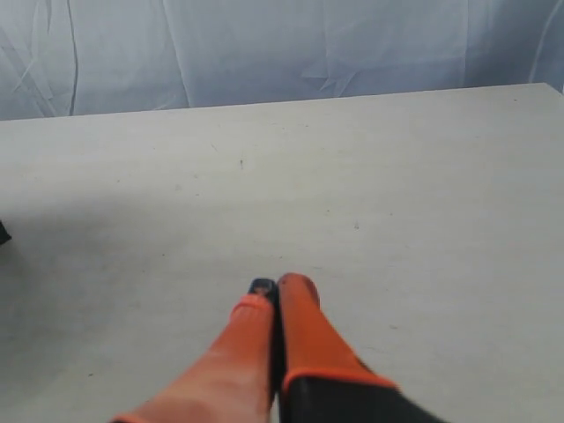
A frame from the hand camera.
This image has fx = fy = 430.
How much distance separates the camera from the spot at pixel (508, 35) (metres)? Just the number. 0.663
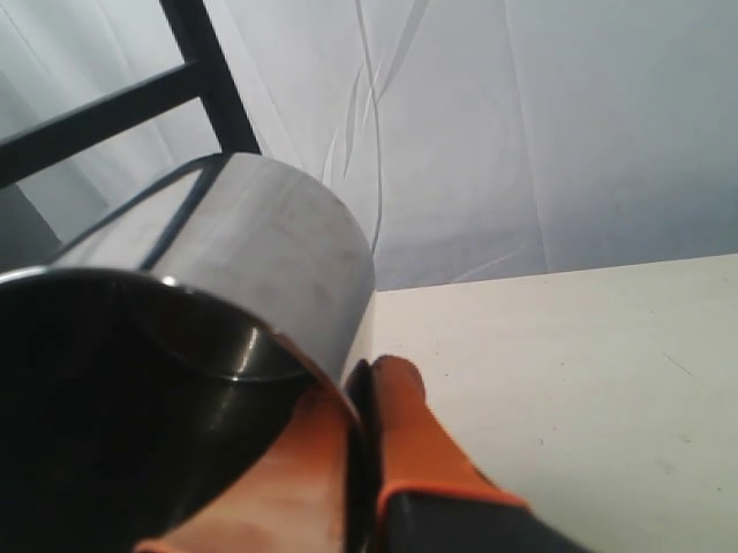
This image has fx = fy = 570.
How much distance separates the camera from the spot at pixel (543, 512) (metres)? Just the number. 0.357
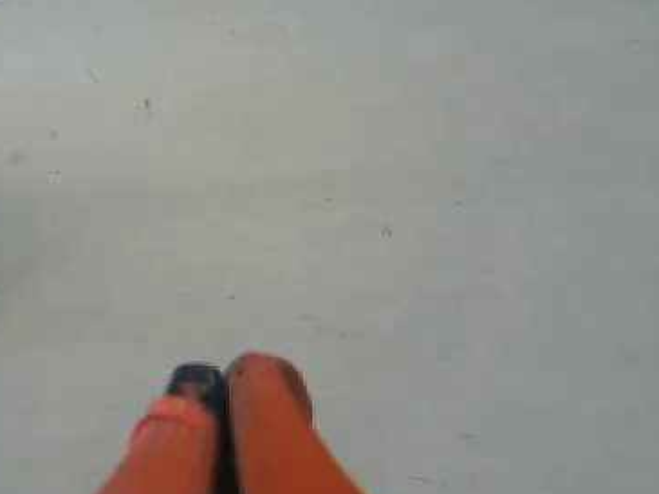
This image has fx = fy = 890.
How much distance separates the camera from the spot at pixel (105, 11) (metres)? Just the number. 0.599
